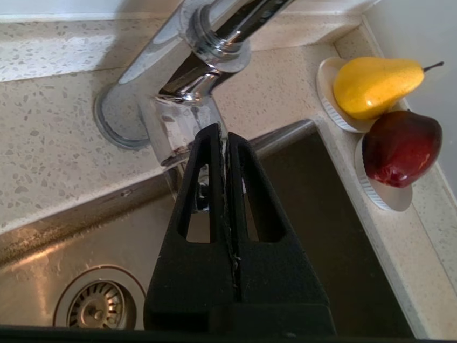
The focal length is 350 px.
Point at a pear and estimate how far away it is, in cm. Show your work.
Pixel: (375, 82)
Endpoints: (386, 111), (389, 58)
Apparent size = √((389 - 386)² + (111 - 58)²) = 53 px
True size ≈ 6.4 cm
Distance = focal length × true size / apparent size = 350 × 6.4 / 53 = 42.3 cm
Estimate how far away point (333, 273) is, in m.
0.472
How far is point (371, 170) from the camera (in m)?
0.428
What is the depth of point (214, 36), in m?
0.190
